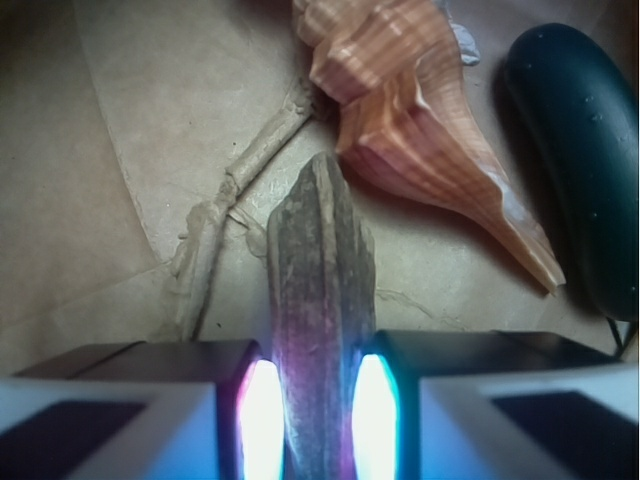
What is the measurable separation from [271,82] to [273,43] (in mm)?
12

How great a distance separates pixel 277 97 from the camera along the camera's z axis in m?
0.086

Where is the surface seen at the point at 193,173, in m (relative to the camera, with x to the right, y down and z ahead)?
(-0.028, -0.018, 0.083)

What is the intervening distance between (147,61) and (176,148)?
26 mm

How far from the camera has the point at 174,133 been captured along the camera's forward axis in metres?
0.084

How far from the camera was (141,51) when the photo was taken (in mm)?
84

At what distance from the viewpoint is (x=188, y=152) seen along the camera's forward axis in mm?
84

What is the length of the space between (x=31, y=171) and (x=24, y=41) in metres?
0.039

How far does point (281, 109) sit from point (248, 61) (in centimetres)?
1.7

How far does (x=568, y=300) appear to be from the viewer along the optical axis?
0.094 metres

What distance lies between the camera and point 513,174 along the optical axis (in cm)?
9.4

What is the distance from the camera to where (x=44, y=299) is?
0.257ft

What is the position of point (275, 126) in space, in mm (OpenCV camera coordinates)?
(-7, -31, 85)

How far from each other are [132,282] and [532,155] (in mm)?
118

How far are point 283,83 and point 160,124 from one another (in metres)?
0.034

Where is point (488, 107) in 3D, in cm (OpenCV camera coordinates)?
(5.4, -4.1, 9.4)

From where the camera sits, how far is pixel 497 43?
0.095 meters

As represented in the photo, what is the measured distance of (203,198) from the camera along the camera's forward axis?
83mm
